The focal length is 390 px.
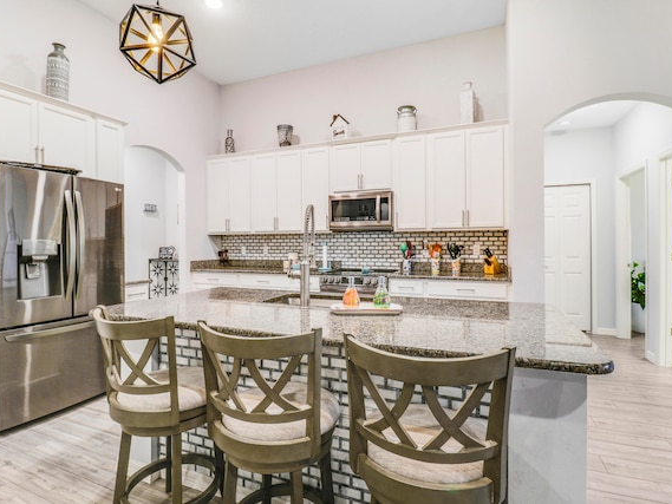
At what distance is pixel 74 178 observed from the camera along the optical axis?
9.62 ft

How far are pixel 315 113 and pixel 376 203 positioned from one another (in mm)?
1593

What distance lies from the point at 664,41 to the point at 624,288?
3.25m

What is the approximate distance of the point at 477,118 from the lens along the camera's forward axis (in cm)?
414

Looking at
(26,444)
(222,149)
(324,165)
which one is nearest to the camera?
(26,444)

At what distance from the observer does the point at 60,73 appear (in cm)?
312

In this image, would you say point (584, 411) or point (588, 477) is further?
point (588, 477)

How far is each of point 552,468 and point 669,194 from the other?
155 inches

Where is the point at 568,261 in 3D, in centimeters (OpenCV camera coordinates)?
(332, 13, 565)

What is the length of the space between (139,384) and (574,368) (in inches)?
67.7

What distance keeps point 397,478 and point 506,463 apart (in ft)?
0.93

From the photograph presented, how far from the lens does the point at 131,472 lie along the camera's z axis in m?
2.14

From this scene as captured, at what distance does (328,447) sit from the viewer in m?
1.35

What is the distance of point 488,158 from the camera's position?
3.81 metres

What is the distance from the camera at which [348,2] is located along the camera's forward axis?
359cm

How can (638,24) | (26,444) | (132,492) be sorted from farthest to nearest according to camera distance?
(638,24), (26,444), (132,492)

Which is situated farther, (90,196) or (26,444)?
(90,196)

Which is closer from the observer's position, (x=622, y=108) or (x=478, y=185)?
(x=478, y=185)

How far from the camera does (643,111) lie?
14.4 feet

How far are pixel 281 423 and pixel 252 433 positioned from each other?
13cm

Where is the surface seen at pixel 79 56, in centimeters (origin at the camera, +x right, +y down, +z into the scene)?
(-235, -180, 353)

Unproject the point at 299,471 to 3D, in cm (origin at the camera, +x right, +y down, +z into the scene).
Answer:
(-12, 72, 128)

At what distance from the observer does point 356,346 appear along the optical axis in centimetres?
106
